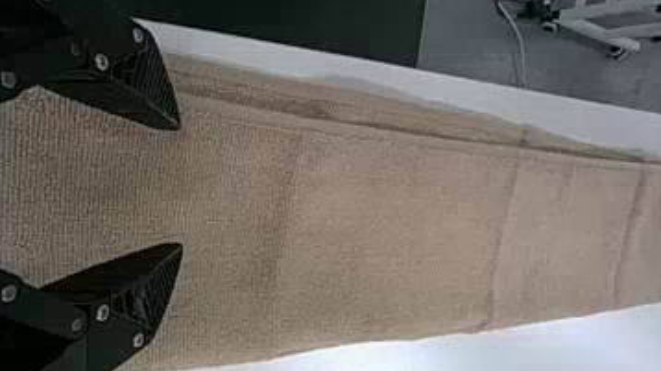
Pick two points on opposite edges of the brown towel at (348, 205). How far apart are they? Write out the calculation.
Physical size ≈ 18.1 cm
Edges: (334, 89), (365, 340)
Size in the image = √((365 - 334)² + (340 - 89)²) = 253 px
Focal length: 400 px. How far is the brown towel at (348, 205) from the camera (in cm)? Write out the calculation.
Distance from the camera = focal length · physical size / size in the image = 400 · 18.1 / 253 = 28.6 cm
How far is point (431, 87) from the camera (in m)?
0.282
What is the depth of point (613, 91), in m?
1.665
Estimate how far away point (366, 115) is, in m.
0.262
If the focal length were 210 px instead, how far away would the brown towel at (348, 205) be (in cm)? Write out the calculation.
Distance from the camera = focal length · physical size / size in the image = 210 · 18.1 / 253 = 15.0 cm
